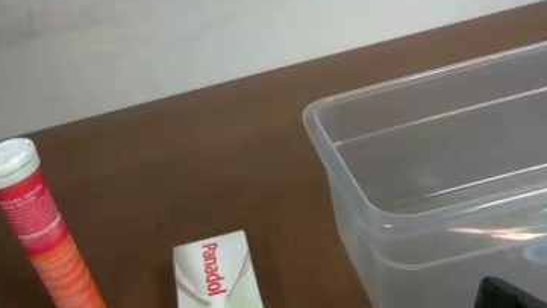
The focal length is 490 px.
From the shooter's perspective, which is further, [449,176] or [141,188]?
[141,188]

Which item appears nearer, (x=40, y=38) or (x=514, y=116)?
(x=514, y=116)

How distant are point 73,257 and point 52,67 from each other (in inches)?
14.00

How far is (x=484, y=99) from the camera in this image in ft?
1.11

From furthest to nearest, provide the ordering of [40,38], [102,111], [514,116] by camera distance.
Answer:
[102,111] → [40,38] → [514,116]

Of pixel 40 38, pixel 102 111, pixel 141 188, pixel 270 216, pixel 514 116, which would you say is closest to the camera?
pixel 514 116

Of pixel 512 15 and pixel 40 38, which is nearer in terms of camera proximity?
pixel 40 38

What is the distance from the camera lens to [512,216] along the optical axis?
0.732 ft

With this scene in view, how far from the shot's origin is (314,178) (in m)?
0.42

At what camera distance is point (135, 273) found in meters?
0.36

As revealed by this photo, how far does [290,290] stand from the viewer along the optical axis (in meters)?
0.32

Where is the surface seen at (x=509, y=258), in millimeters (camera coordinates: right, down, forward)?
(110, 49, 241)

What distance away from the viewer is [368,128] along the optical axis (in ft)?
1.08

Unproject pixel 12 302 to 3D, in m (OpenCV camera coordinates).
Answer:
(-0.193, 0.110, 0.353)

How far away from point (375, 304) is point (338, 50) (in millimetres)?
419

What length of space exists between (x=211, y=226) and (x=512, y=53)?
0.807 ft

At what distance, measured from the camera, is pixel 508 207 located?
218 millimetres

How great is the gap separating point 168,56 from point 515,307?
0.56m

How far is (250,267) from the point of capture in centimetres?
31.0

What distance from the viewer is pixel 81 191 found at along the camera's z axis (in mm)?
465

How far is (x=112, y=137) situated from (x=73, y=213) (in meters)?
0.13

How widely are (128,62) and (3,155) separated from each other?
35.9 cm

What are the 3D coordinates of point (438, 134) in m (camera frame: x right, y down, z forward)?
(0.112, -0.014, 0.345)
